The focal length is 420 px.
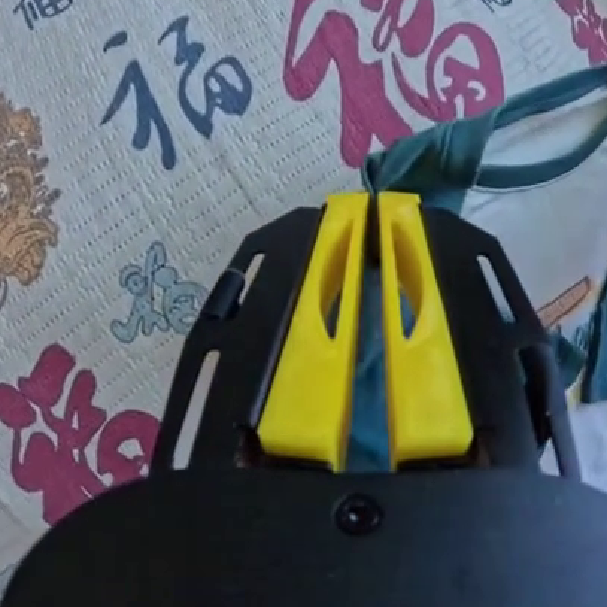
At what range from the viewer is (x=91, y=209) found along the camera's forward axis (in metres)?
0.289

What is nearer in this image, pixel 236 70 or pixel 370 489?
pixel 370 489

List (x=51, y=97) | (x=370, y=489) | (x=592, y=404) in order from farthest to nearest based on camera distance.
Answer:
(x=592, y=404) > (x=51, y=97) > (x=370, y=489)

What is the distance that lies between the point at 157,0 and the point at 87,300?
25.4 centimetres

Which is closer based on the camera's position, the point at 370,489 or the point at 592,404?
the point at 370,489

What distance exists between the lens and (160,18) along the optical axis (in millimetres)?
291

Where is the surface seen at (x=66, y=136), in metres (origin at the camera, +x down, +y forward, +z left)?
(-0.115, 0.282, 0.188)

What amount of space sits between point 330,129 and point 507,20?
0.273 m

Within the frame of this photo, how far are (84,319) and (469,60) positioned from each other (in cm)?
41.4

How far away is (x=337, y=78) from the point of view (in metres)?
0.319

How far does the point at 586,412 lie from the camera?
1.208 feet

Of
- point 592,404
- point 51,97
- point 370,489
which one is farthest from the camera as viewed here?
point 592,404

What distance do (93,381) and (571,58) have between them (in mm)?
600

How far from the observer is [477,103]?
34.5 cm

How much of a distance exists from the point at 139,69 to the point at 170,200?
113 mm

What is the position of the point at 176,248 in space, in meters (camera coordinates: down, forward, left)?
(-0.037, 0.301, 0.093)

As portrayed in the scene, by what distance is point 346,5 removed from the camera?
320mm

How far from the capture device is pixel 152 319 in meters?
0.300

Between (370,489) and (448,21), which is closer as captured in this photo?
(370,489)

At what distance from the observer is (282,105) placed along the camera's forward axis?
311 mm

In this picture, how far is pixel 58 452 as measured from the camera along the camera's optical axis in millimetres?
288

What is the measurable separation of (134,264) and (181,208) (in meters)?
0.053

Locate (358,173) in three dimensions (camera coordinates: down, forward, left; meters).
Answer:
(-0.103, 0.322, -0.043)
